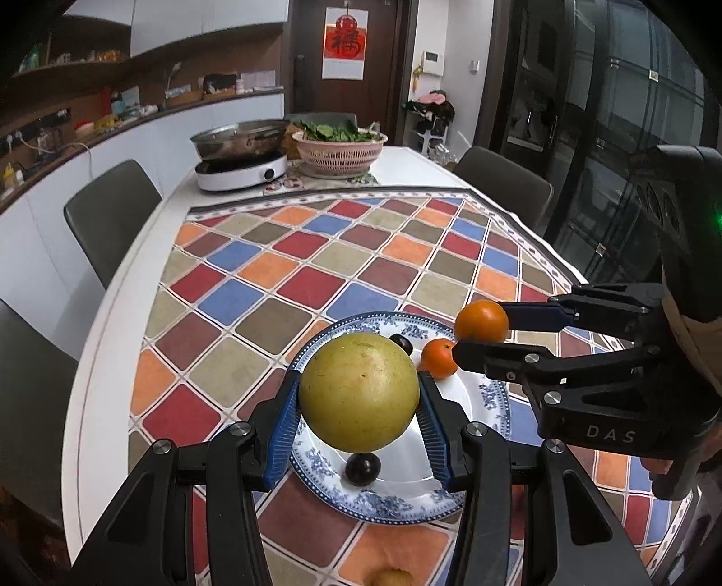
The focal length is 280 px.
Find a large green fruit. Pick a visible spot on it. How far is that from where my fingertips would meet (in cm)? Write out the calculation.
Where the fingertips would meet: at (357, 378), depth ≈ 13.1 cm
Large green fruit: at (359, 385), depth ≈ 8.7 cm
Forward = object depth − fingertip depth = 8.7 − 13.1 = -4.4 cm
Right of the fingertips ≈ 0.1 cm
Down from the fingertips ≈ -0.9 cm
Distance = √(forward² + right² + down²) = √((-4.4)² + 0.1² + (-0.9)²) = 4.5 cm
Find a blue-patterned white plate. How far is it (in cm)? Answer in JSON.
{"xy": [404, 495], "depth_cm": 17.9}
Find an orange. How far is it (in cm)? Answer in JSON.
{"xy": [482, 320], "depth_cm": 13.9}
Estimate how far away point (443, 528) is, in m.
0.164
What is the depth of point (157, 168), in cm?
126.8
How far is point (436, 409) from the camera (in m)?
0.088
